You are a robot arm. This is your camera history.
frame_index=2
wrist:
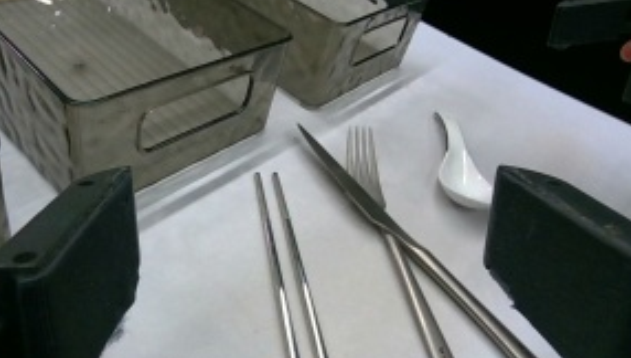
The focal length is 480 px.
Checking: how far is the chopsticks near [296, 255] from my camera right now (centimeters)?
27.3 cm.
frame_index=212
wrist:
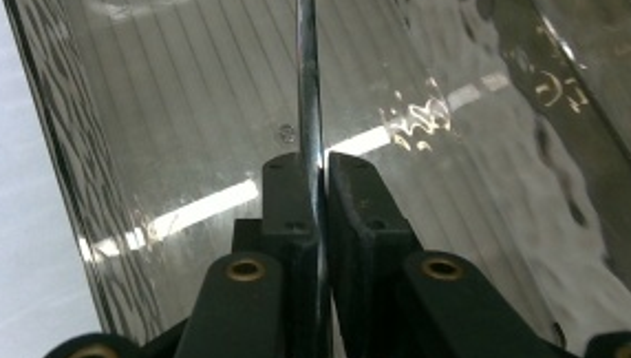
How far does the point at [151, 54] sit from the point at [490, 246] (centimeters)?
17.1 cm.
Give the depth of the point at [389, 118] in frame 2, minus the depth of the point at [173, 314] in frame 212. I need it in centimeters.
22.2 cm.
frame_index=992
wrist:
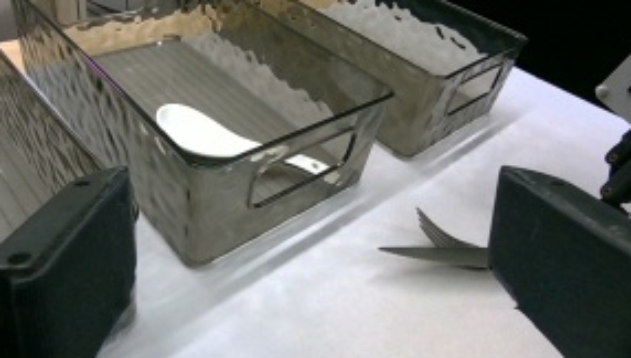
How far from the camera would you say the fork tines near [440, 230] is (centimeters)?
32.9 cm.
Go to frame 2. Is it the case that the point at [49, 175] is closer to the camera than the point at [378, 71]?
Yes.
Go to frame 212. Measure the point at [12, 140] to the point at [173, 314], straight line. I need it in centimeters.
10.2 cm.
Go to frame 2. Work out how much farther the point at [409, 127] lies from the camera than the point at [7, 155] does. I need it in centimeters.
14.0 cm.
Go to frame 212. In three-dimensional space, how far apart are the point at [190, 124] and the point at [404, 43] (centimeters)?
10.7 cm.
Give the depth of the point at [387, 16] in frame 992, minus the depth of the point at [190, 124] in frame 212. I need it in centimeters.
31.6 cm.
